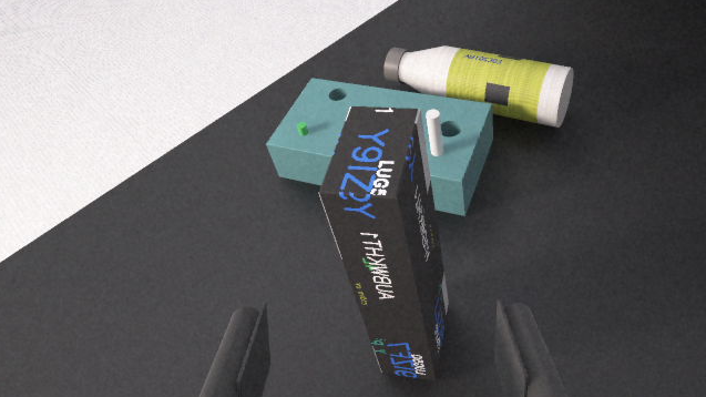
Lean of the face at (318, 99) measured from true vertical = 90 deg
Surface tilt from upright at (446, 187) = 0 deg
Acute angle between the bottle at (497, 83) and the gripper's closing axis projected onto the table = 27 deg
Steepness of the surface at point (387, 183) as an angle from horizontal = 0 deg
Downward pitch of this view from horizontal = 49 deg
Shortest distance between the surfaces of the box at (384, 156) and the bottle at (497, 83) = 16.1 cm
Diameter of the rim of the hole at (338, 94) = 1.5 cm
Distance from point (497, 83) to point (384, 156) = 24.0 cm
